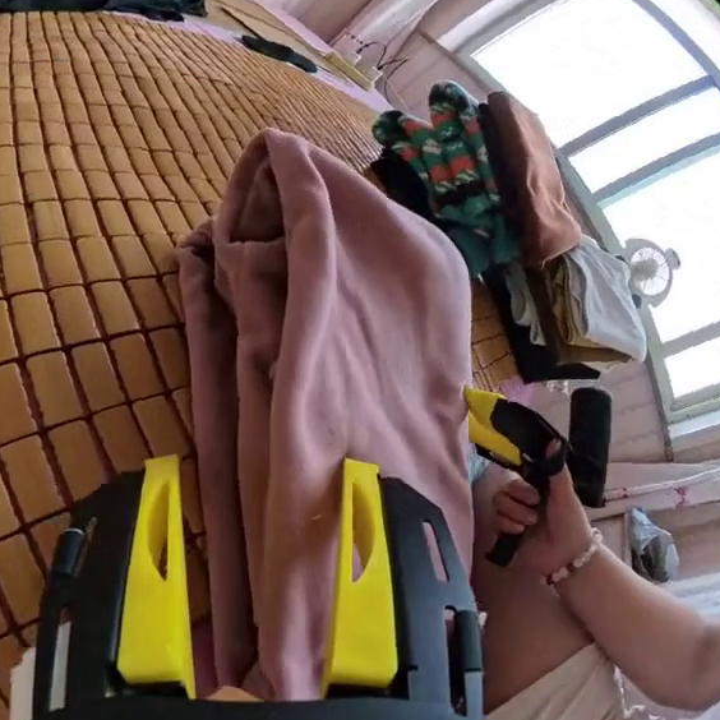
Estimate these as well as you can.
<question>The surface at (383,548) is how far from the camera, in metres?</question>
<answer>0.081</answer>
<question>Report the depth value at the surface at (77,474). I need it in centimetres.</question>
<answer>10.2</answer>
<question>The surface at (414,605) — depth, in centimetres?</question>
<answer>6.7</answer>
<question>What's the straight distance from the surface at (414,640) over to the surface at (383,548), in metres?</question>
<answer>0.025</answer>
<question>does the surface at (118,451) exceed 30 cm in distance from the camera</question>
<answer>nope</answer>
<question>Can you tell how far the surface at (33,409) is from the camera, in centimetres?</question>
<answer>10.0</answer>
